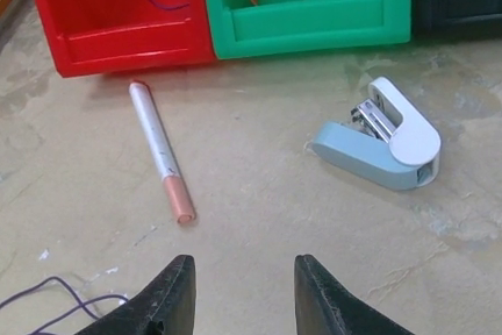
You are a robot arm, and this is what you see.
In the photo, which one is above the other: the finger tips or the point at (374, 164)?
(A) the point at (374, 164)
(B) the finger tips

A

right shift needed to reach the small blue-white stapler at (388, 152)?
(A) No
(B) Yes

B

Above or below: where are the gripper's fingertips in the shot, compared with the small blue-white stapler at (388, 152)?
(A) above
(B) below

B

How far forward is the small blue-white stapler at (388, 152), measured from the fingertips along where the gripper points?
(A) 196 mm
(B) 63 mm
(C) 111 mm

C

